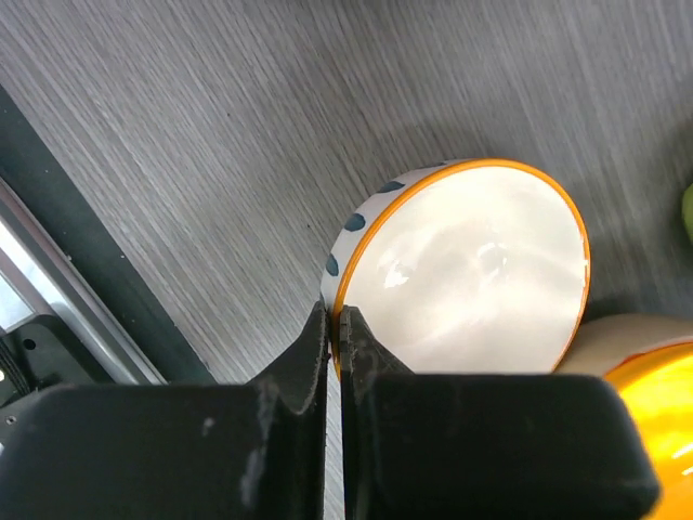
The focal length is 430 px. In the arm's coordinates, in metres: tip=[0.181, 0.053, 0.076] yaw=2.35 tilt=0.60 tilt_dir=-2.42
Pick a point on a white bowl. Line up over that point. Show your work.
White bowl: pixel (475, 271)
Going straight down, the gripper lands at: (334, 261)
Gap right in the image ≈ 0.064 m
Gap up in the image ≈ 0.002 m
Image right, in the arm's axes = (cos(yaw), sin(yaw)) = (cos(2.35), sin(2.35)) = (-0.703, 0.711)
Image up, in the arm's axes = (-sin(yaw), cos(yaw)) = (-0.711, -0.703)
Move = gap right × image right + gap up × image up = 0.064 × (-0.703, 0.711) + 0.002 × (-0.711, -0.703) = (-0.046, 0.044) m
New position = tip + move = (0.181, 0.053) + (-0.046, 0.044) = (0.135, 0.097) m
Distance to move = √((-0.046)² + 0.044²) = 0.064 m
Lined up before moving (within 0.02 m)? 0.064 ≥ 0.02, so no
